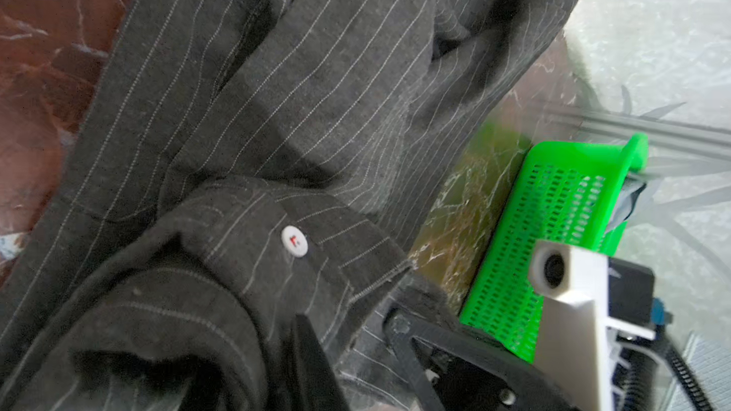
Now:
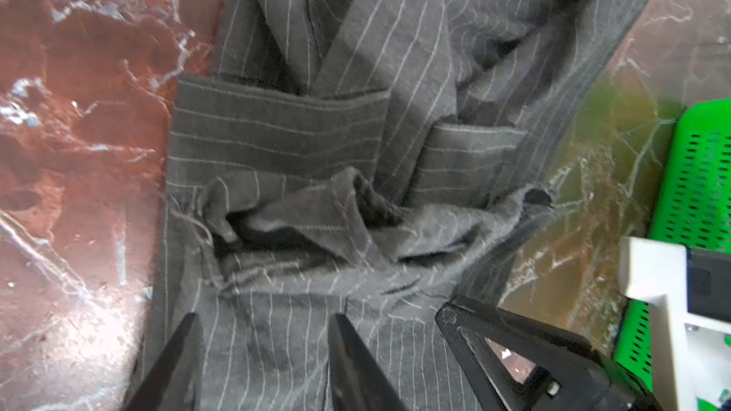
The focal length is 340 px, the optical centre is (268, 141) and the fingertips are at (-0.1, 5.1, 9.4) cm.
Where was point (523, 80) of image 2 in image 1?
[458, 80]
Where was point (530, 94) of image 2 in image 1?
[464, 94]
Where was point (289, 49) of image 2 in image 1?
out of view
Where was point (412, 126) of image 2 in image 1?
[383, 88]
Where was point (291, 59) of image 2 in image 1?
out of view
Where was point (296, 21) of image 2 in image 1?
out of view
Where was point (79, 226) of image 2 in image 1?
out of view
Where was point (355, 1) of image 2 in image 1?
out of view
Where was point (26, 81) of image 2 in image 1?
out of view
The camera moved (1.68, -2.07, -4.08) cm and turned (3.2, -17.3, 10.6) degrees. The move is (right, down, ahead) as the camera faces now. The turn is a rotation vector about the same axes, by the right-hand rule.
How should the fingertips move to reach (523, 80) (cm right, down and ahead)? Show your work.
In image 1: (458, 80)
Lens distortion: small
Corrected for the turn = (458, 80) rotated by (-3.2, 17.3, -10.6) degrees = (603, 33)
Parallax in x = 603 - 523 = 80 px
Pixels from centre = 603 - 268 = 335 px
Depth = (focal length * move right - pixels from centre * move ahead) / parallax = (340 * 1.68 - 335 * (-4.08)) / 80 = (571.2 - (-1366.8)) / 80 = 1938 / 80 = 24.2 cm
Right of the camera ~ 18.2 cm
Down from the camera ~ -4.1 cm
From the fingertips = (right, down, depth) - fingertips = (18.2, -4.1, 24.2) - (-0.1, 5.1, 9.4) = (18.3, -9.2, 14.8) cm
If I closed now, would that point be between the fingertips? no
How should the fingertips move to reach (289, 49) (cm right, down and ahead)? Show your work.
In image 1: out of view, so can't triangulate
Depth by eye ~ 16.6 cm
Right of the camera ~ 1.0 cm
Down from the camera ~ -4.2 cm
From the fingertips = (right, down, depth) - fingertips = (1.0, -4.2, 16.6) - (-0.1, 5.1, 9.4) = (1.1, -9.3, 7.2) cm
If I closed now, would that point be between the fingertips? no
